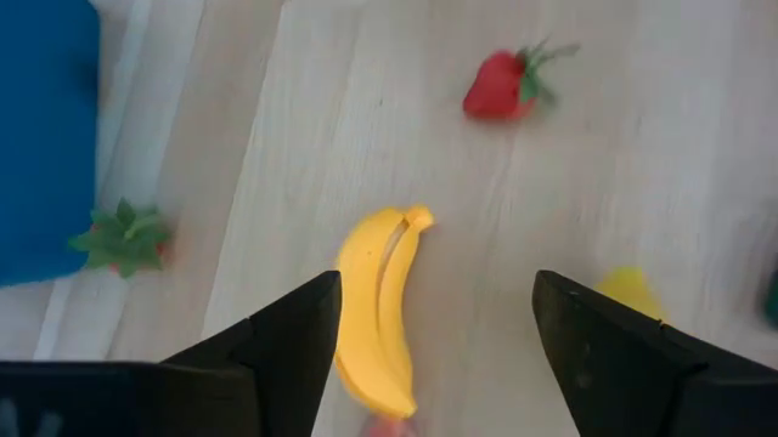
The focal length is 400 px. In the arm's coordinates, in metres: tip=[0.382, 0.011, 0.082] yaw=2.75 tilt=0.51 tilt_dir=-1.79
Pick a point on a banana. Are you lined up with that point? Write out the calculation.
Banana: at (373, 364)
Going straight down, the gripper lands at: (430, 287)
Offset right in the image ≈ -0.024 m
Offset up in the image ≈ -0.031 m
Image right, in the arm's axes = (cos(yaw), sin(yaw)) = (cos(2.75), sin(2.75)) = (-0.924, 0.382)
Image up, in the arm's axes = (-sin(yaw), cos(yaw)) = (-0.382, -0.924)
Move = offset right × image right + offset up × image up = -0.024 × (-0.924, 0.382) + (-0.031) × (-0.382, -0.924) = (0.034, 0.019) m
Target = tip + move = (0.382, 0.011) + (0.034, 0.019) = (0.416, 0.030) m
Length of the move = √(0.034² + 0.019²) = 0.039 m
Lined up (within 0.02 m)? 0.039 ≥ 0.02, so no
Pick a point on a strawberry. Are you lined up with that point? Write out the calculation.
Strawberry: at (506, 91)
Going straight down, the gripper lands at: (430, 287)
Offset right in the image ≈ 0.037 m
Offset up in the image ≈ 0.090 m
Image right, in the arm's axes = (cos(yaw), sin(yaw)) = (cos(2.75), sin(2.75)) = (-0.924, 0.382)
Image up, in the arm's axes = (-sin(yaw), cos(yaw)) = (-0.382, -0.924)
Move = offset right × image right + offset up × image up = 0.037 × (-0.924, 0.382) + 0.090 × (-0.382, -0.924) = (-0.069, -0.069) m
Target = tip + move = (0.382, 0.011) + (-0.069, -0.069) = (0.313, -0.058) m
Length of the move = √((-0.069)² + (-0.069)²) = 0.098 m
Lined up (within 0.02 m)? 0.098 ≥ 0.02, so no
